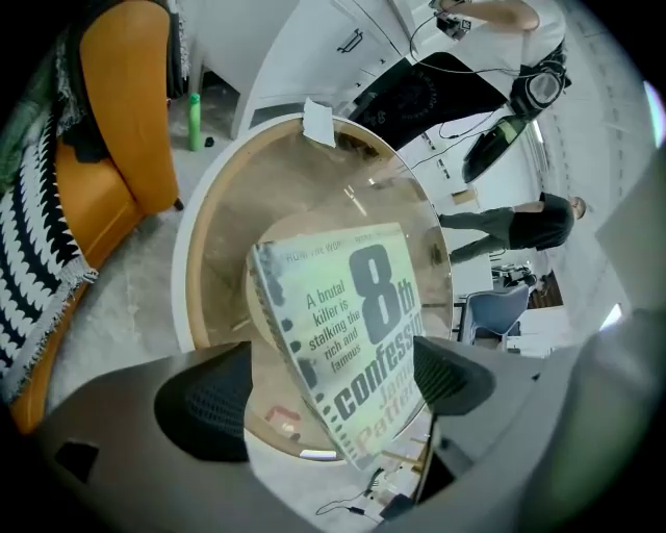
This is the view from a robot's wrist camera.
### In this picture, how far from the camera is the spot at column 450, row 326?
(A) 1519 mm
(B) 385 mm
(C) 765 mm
(B) 385 mm

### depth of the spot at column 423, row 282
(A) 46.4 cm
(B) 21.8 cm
(A) 46.4 cm

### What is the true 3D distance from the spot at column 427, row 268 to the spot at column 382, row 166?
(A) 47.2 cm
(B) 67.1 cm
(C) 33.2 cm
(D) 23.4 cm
(C) 33.2 cm

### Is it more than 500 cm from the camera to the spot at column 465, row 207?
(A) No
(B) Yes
(A) No

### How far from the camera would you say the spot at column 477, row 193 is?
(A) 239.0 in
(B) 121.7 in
(B) 121.7 in

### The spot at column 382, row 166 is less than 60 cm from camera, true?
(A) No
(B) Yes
(B) Yes

